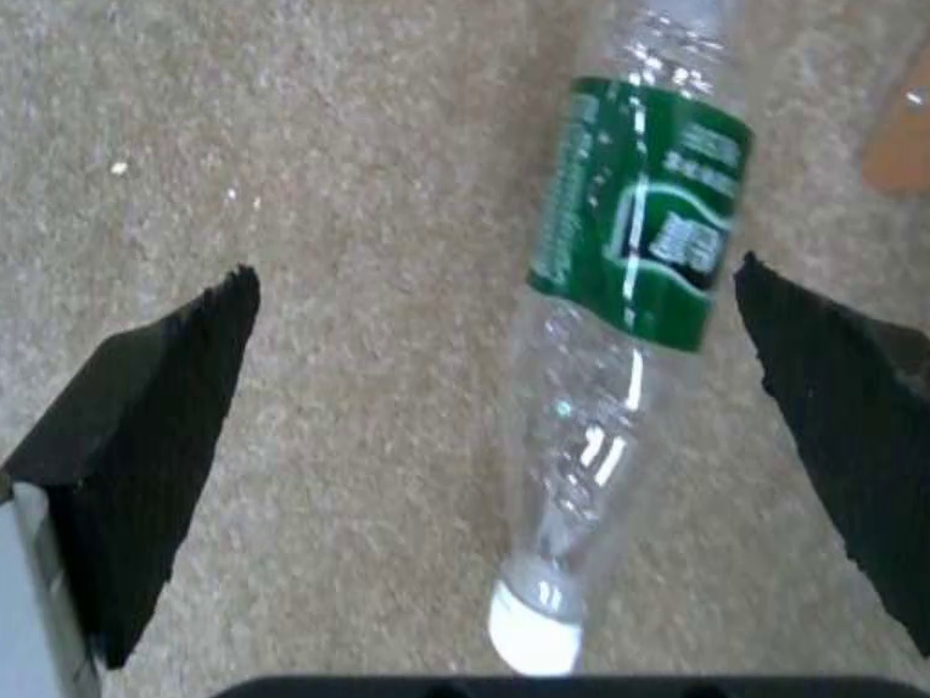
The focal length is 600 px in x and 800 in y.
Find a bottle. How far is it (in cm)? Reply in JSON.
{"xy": [654, 148], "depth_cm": 17.7}
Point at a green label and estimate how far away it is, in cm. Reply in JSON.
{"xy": [637, 218], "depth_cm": 17.9}
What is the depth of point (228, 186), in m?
0.237
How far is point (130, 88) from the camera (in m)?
0.235
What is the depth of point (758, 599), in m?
0.248
